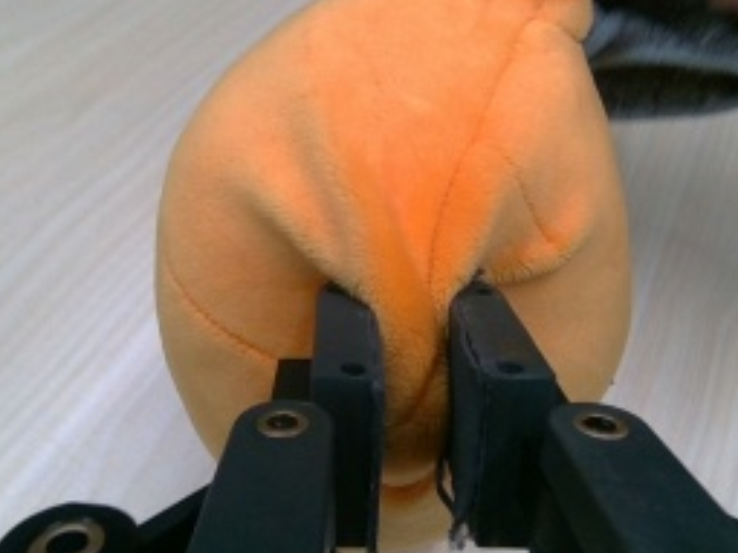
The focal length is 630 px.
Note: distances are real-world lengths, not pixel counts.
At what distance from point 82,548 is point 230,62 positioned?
0.360 metres

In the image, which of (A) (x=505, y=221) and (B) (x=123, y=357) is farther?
(B) (x=123, y=357)

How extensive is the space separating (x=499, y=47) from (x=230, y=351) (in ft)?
0.231

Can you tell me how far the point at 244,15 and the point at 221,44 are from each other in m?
0.036

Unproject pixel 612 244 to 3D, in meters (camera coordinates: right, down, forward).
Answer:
(0.047, -0.006, 0.123)

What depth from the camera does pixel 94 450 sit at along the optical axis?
0.736 feet

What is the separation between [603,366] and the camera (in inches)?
5.46

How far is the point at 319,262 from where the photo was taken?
96 mm

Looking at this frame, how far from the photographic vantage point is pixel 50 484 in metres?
0.215

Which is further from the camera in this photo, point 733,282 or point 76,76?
point 76,76

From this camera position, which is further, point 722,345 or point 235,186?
point 722,345

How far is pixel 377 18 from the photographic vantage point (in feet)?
0.357

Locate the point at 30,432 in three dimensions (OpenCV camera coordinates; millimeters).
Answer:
(-126, 58, 227)

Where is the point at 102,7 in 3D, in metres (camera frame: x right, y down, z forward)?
(-0.175, -0.176, 0.409)

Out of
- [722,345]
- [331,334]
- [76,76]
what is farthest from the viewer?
[76,76]

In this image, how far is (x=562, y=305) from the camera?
0.118 m

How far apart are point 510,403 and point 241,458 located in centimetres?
3.3

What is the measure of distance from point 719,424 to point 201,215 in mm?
231

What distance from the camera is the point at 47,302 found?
263 mm

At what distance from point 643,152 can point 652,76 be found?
0.429 feet

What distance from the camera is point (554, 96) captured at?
4.08 inches

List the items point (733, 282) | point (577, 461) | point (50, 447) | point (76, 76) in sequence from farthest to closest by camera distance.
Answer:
point (76, 76) → point (733, 282) → point (50, 447) → point (577, 461)

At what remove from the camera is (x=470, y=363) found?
0.082 metres
